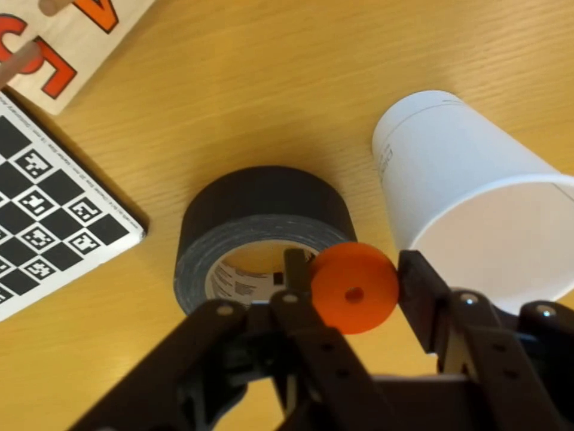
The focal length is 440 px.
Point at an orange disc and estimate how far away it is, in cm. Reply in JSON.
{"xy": [356, 288], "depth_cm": 16.5}
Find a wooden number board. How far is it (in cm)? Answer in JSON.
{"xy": [77, 36], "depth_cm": 20.7}
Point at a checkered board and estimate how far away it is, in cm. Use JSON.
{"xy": [8, 223], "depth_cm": 27.6}
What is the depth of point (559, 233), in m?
0.20
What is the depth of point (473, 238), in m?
0.23
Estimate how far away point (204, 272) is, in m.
0.26
